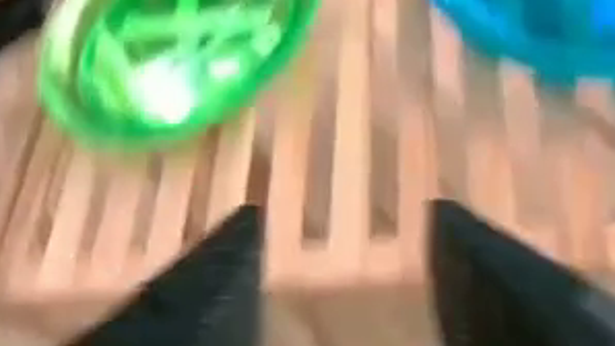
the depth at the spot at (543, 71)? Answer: 25.3cm
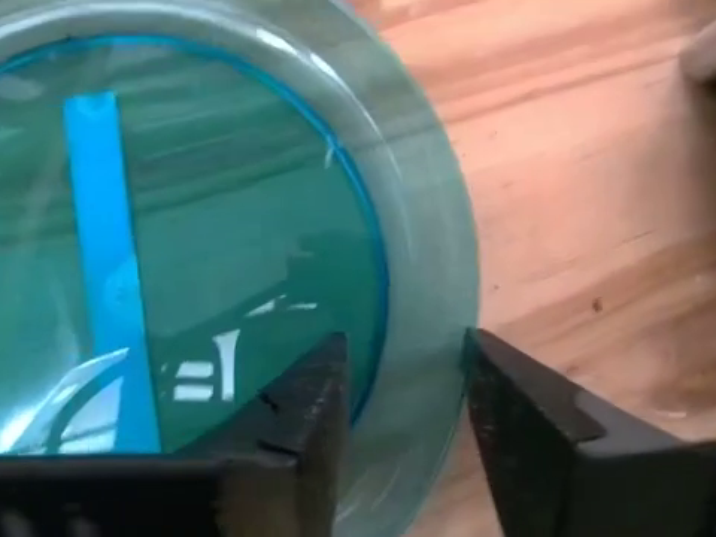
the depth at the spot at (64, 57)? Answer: 11.2cm
